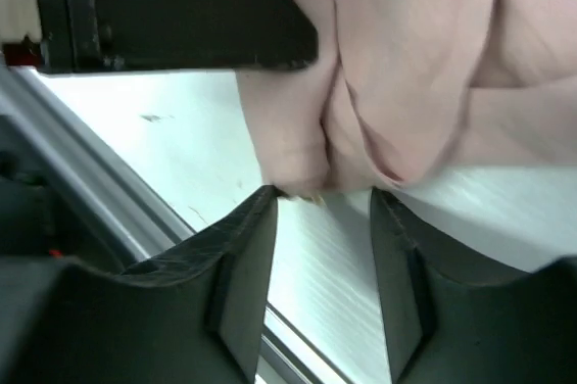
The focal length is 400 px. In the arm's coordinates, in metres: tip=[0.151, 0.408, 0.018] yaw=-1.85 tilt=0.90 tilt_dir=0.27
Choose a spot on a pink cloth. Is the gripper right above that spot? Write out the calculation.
Pink cloth: pixel (468, 12)
Going straight down, the gripper lands at: (316, 189)
Gap right in the image ≈ 0.053 m
Gap up in the image ≈ 0.058 m
Image right, in the arm's axes = (cos(yaw), sin(yaw)) = (cos(-1.85), sin(-1.85)) = (-0.276, -0.961)
Image up, in the arm's axes = (-sin(yaw), cos(yaw)) = (0.961, -0.276)
Move = gap right × image right + gap up × image up = 0.053 × (-0.276, -0.961) + 0.058 × (0.961, -0.276) = (0.041, -0.067) m
Goal = tip + move = (0.151, 0.408) + (0.041, -0.067) = (0.192, 0.341) m
Length of the move = √(0.041² + (-0.067)²) = 0.079 m
Lined up (within 0.02 m)? 0.079 ≥ 0.02, so no
